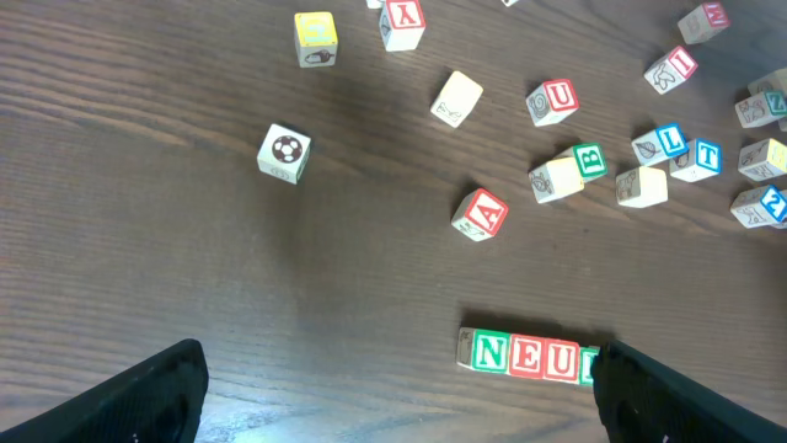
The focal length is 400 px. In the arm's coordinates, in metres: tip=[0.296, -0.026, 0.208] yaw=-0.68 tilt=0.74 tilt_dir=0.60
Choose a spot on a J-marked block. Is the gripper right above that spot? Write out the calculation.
J-marked block: at (451, 106)
Going straight down, the gripper lands at: (321, 334)
Offset right in the image ≈ 0.096 m
Offset up in the image ≈ 0.187 m
Image right, in the arm's axes = (cos(yaw), sin(yaw)) = (cos(-0.68), sin(-0.68)) = (0.778, -0.629)
Image up, in the arm's axes = (-sin(yaw), cos(yaw)) = (0.629, 0.778)
Move = offset right × image right + offset up × image up = 0.096 × (0.778, -0.629) + 0.187 × (0.629, 0.778) = (0.192, 0.085) m
New position = tip + move = (0.296, -0.026) + (0.192, 0.085) = (0.488, 0.059) m
Distance to move = √(0.192² + 0.085²) = 0.210 m
Lined up (within 0.02 m)? 0.210 ≥ 0.02, so no
